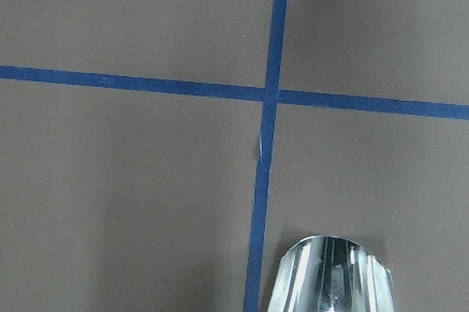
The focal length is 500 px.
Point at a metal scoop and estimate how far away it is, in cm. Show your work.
Position in the image: (327, 307)
Opposite edges: (268, 300), (393, 300)
Span in the image = 393 - 268 = 125 px
Actual span ≈ 8.2 cm
Depth = focal length * actual span / span in the image = 500 * 8.2 / 125 = 32.8 cm
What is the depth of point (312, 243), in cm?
33.7
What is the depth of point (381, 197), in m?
0.343
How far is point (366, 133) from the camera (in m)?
0.347
